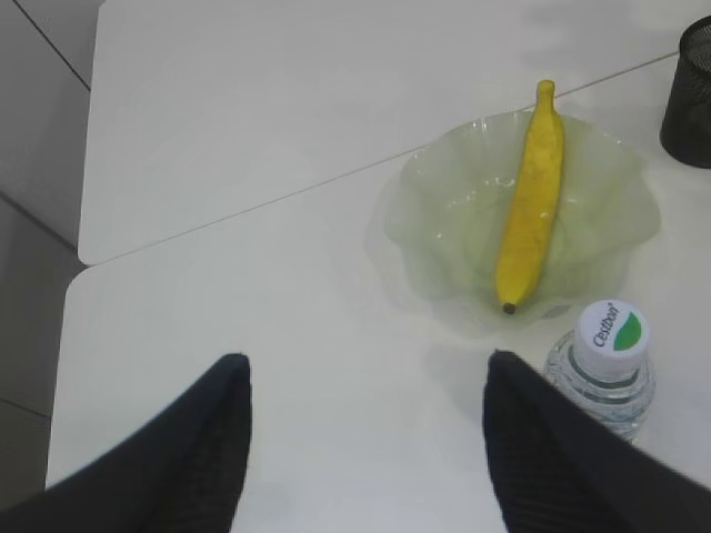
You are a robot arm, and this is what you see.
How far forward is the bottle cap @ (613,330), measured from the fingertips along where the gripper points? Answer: roughly 12.7 cm
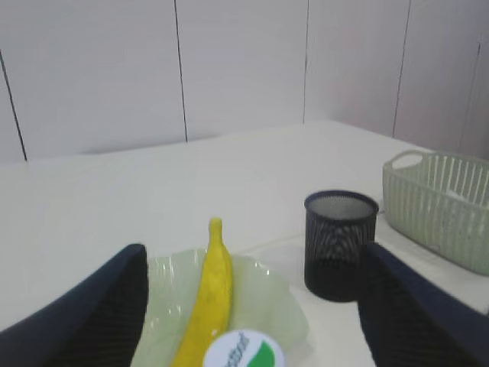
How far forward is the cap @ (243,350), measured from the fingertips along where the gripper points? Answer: roughly 1.2 cm
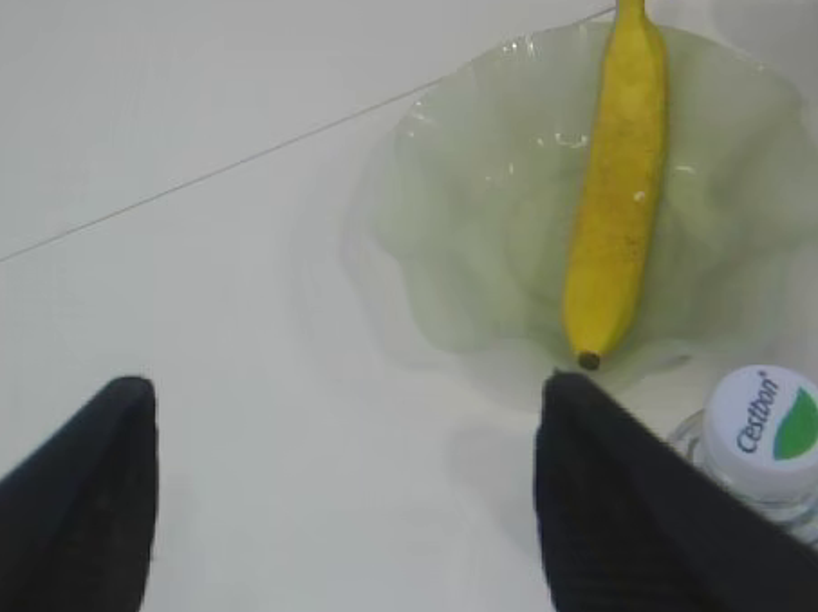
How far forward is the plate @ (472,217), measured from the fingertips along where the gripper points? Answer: roughly 36.6 cm
